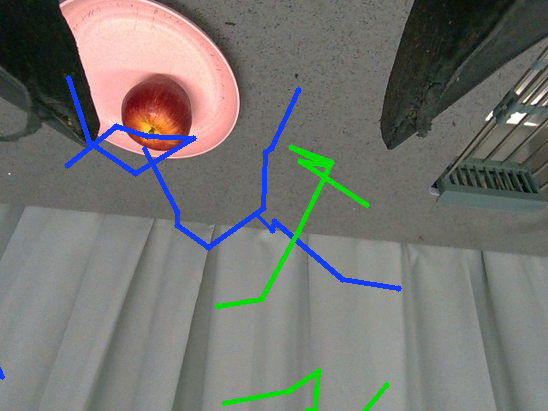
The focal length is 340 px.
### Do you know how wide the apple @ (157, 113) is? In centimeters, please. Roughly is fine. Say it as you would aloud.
Eight centimetres

